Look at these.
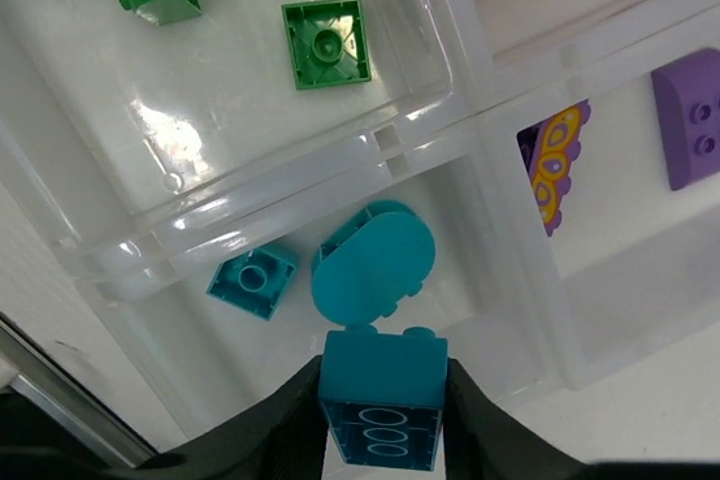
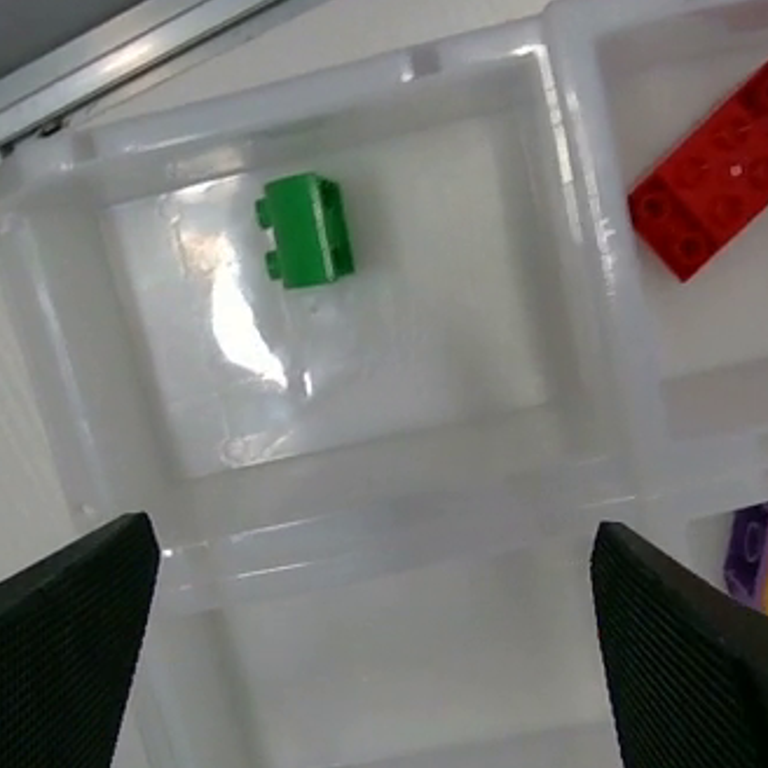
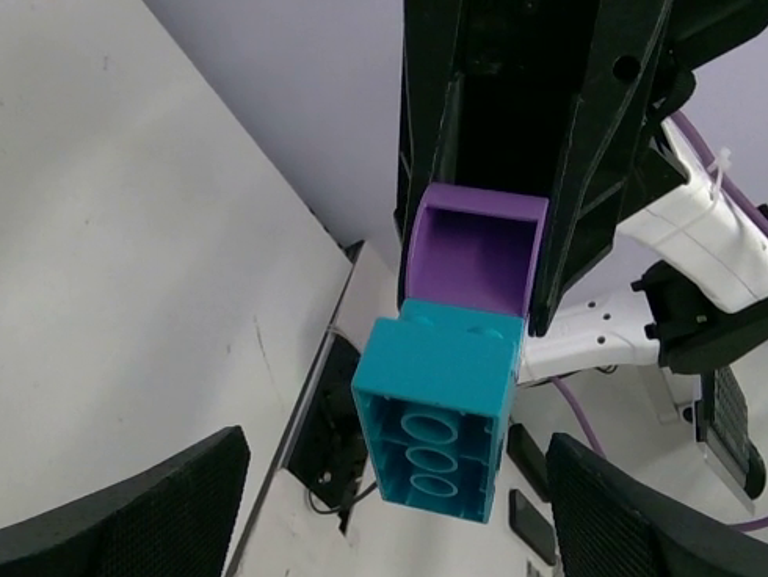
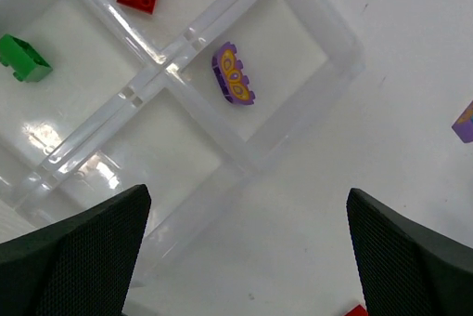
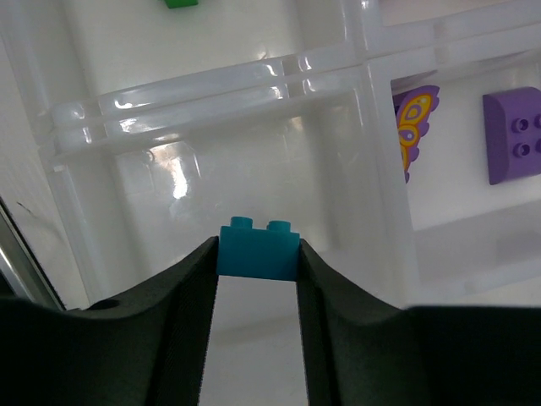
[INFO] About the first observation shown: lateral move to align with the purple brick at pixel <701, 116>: right 15 cm
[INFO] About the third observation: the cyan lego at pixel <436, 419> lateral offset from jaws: right 1 cm
